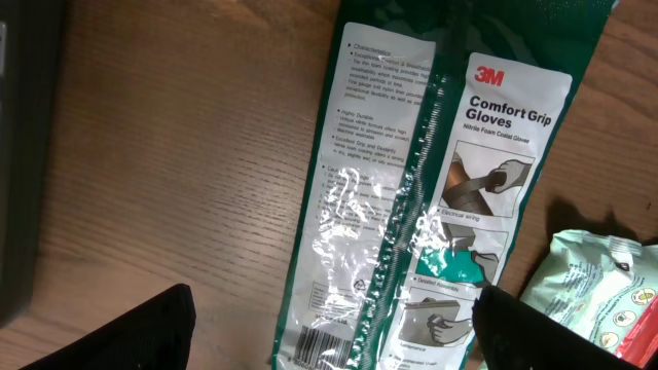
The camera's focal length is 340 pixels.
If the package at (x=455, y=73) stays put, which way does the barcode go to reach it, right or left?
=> right
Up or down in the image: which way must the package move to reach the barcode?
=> down
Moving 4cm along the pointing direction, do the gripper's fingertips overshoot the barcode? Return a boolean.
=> false
